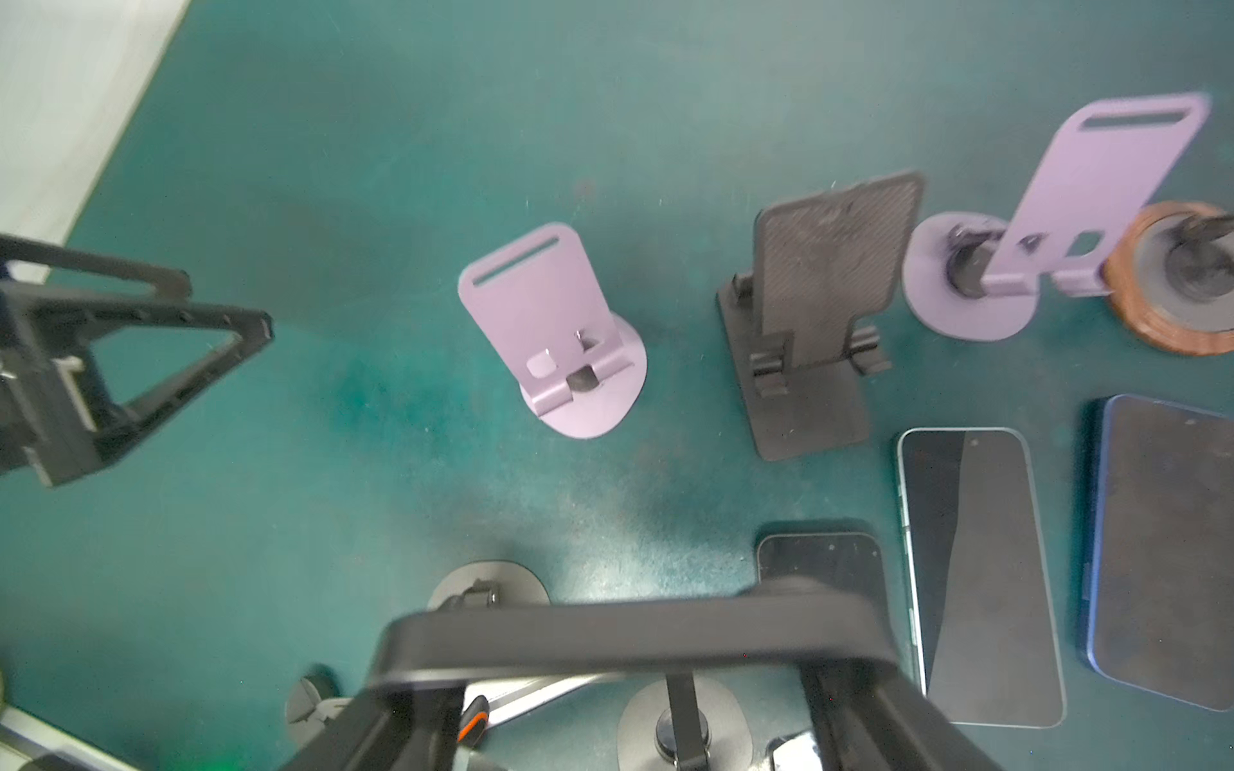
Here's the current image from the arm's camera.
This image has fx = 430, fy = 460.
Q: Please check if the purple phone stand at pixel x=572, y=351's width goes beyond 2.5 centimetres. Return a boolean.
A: true
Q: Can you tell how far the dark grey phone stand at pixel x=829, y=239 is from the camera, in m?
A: About 0.180 metres.
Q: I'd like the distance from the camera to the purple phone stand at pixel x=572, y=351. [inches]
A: About 9.0 inches.
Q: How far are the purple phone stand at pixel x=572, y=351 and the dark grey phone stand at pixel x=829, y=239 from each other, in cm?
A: Best guess: 13.0 centimetres.
